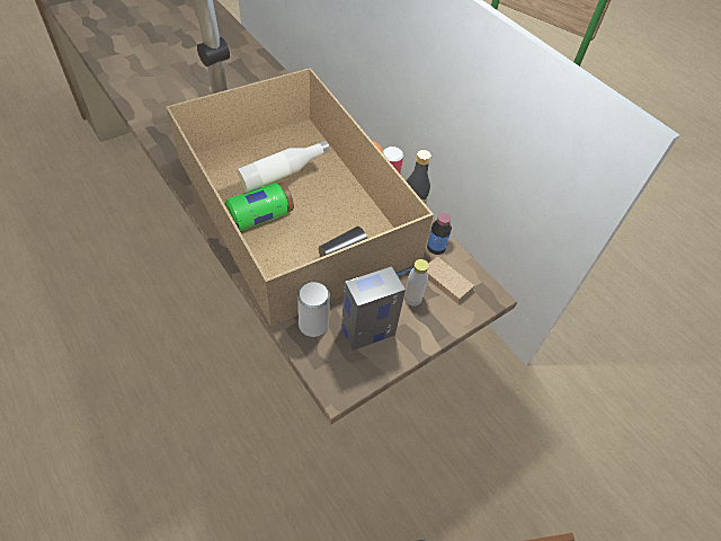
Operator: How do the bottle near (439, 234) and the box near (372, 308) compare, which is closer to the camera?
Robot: the box
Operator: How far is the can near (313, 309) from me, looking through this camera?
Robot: ~1.14 meters
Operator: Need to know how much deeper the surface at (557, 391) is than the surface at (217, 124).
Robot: ~0.34 meters
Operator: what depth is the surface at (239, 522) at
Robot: ~1.56 meters
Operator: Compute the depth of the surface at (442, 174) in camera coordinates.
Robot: ~1.83 meters
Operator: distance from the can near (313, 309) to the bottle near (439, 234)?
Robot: ~0.38 meters
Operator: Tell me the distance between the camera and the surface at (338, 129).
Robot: ~1.51 meters
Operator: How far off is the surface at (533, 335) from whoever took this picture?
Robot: ~1.80 meters
